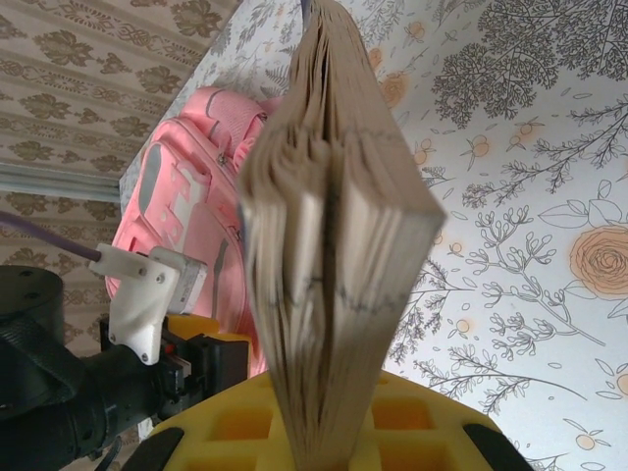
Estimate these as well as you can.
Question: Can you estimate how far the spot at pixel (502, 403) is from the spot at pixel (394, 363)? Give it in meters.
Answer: 0.084

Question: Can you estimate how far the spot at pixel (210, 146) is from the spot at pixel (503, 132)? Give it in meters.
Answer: 0.299

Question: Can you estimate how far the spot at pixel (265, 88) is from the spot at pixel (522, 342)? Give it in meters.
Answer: 0.376

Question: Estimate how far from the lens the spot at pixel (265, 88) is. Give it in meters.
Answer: 0.455

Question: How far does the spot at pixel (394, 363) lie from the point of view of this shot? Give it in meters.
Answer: 0.305

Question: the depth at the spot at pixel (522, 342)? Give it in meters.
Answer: 0.238

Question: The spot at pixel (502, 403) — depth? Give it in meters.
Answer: 0.244

